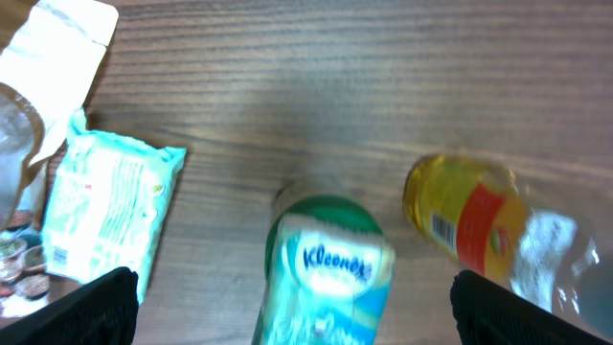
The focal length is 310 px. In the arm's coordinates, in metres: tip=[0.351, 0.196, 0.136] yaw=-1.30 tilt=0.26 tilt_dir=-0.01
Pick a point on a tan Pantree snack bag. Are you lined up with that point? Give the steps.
Tan Pantree snack bag: pixel (56, 32)
Going straight down, the gripper lands at: (297, 240)
Offset right in the picture ≈ -0.148 m
Offset up in the picture ≈ 0.103 m
Picture right, in the arm's axes = (cos(yaw), sin(yaw)) = (cos(-1.30), sin(-1.30)) = (0.267, -0.964)
Picture up, in the arm's axes = (-sin(yaw), cos(yaw)) = (0.964, 0.267)
Move = offset right × picture right + offset up × picture up = -0.148 × (0.267, -0.964) + 0.103 × (0.964, 0.267) = (0.060, 0.170) m
Goal = tip + move = (0.351, 0.196) + (0.060, 0.170) = (0.411, 0.366) m
Length of the move = √(0.060² + 0.170²) = 0.180 m
Lined up (within 0.02 m)? 0.180 ≥ 0.02, so no
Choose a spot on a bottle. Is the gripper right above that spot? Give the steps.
Bottle: pixel (496, 217)
Going straight down, the gripper lands at: (297, 240)
Offset right in the picture ≈ 0.091 m
Offset up in the picture ≈ 0.007 m
Picture right, in the arm's axes = (cos(yaw), sin(yaw)) = (cos(-1.30), sin(-1.30)) = (0.267, -0.964)
Picture up, in the arm's axes = (-sin(yaw), cos(yaw)) = (0.964, 0.267)
Move = offset right × picture right + offset up × picture up = 0.091 × (0.267, -0.964) + 0.007 × (0.964, 0.267) = (0.031, -0.086) m
Goal = tip + move = (0.351, 0.196) + (0.031, -0.086) = (0.382, 0.110) m
Length of the move = √(0.031² + (-0.086)²) = 0.091 m
Lined up (within 0.02 m)? 0.091 ≥ 0.02, so no
